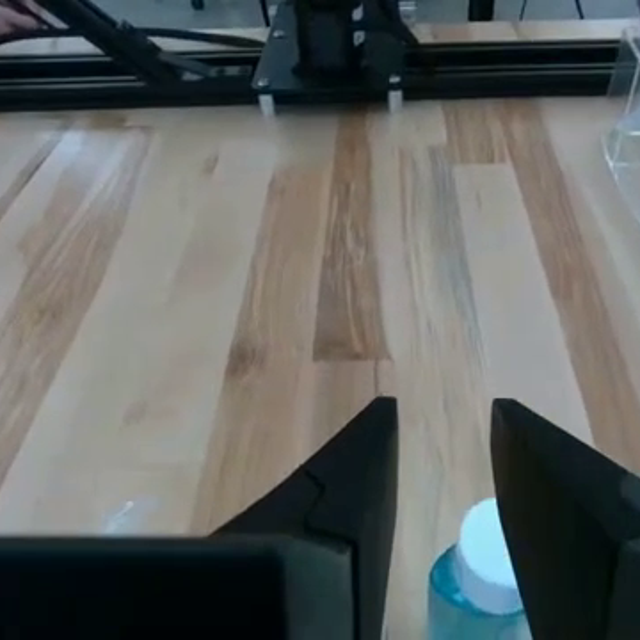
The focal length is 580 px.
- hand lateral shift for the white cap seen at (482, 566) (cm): right: 1.1
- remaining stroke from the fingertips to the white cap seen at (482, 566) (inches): 0.5
